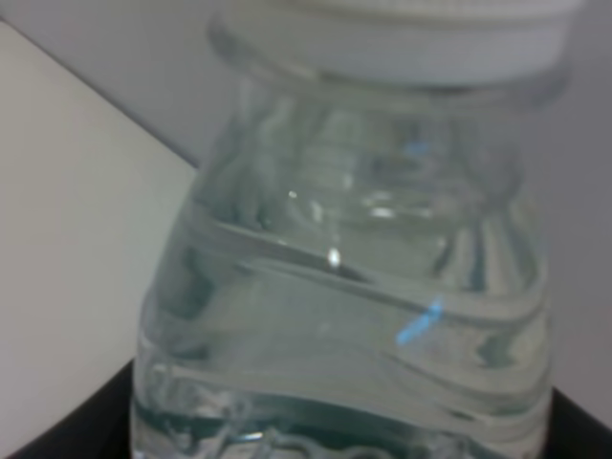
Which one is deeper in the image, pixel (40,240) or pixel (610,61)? pixel (40,240)
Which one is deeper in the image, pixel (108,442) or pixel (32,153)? pixel (32,153)
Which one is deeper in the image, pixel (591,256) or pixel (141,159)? pixel (141,159)
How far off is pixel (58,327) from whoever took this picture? 270 millimetres
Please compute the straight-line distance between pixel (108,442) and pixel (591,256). 220 millimetres
